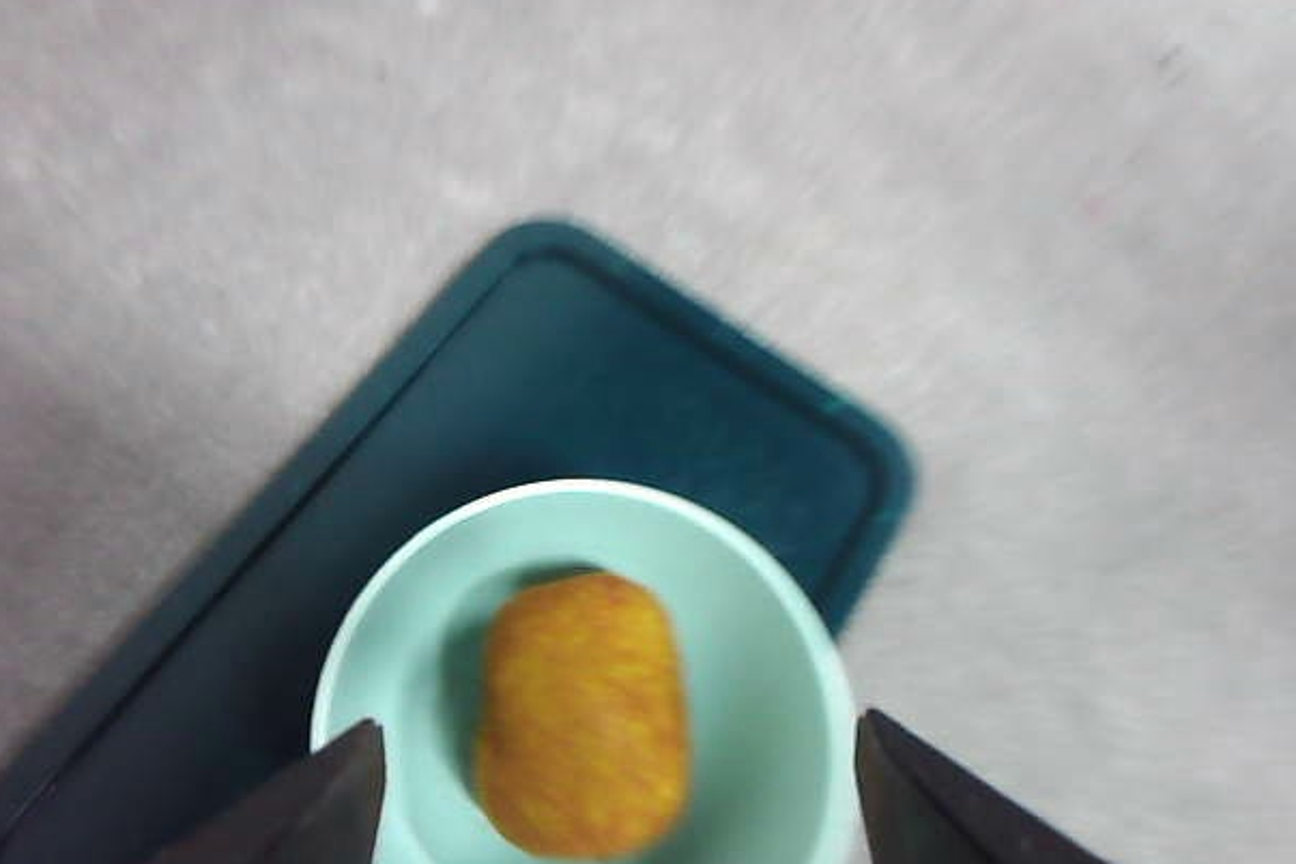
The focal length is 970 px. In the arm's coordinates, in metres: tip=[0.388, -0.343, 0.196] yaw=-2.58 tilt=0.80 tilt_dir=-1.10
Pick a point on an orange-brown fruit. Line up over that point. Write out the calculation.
Orange-brown fruit: pixel (581, 716)
Where the gripper would land: (584, 848)
Gap right in the picture ≈ -0.001 m
Gap up in the picture ≈ 0.028 m
Picture right, in the arm's axes = (cos(yaw), sin(yaw)) = (cos(-2.58), sin(-2.58)) = (-0.846, -0.533)
Picture up, in the arm's axes = (-sin(yaw), cos(yaw)) = (0.533, -0.846)
Move = gap right * picture right + gap up * picture up = -0.001 * (-0.846, -0.533) + 0.028 * (0.533, -0.846) = (0.016, -0.023) m
New position = tip + move = (0.388, -0.343) + (0.016, -0.023) = (0.404, -0.366) m
Distance to move = sqrt(0.016^2 + (-0.023)^2) = 0.028 m
Already lined up (within 0.02 m)? 0.028 >= 0.02, so no
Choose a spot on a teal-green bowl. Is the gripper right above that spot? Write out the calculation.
Teal-green bowl: pixel (772, 850)
Where the gripper would land: (584, 848)
Gap right in the picture ≈ 0.044 m
Gap up in the picture ≈ -0.001 m
Picture right, in the arm's axes = (cos(yaw), sin(yaw)) = (cos(-2.58), sin(-2.58)) = (-0.846, -0.533)
Picture up, in the arm's axes = (-sin(yaw), cos(yaw)) = (0.533, -0.846)
Move = gap right * picture right + gap up * picture up = 0.044 * (-0.846, -0.533) + (-0.001) * (0.533, -0.846) = (-0.038, -0.023) m
New position = tip + move = (0.388, -0.343) + (-0.038, -0.023) = (0.350, -0.366) m
Distance to move = sqrt((-0.038)^2 + (-0.023)^2) = 0.044 m
Lined up (within 0.02 m)? 0.044 >= 0.02, so no
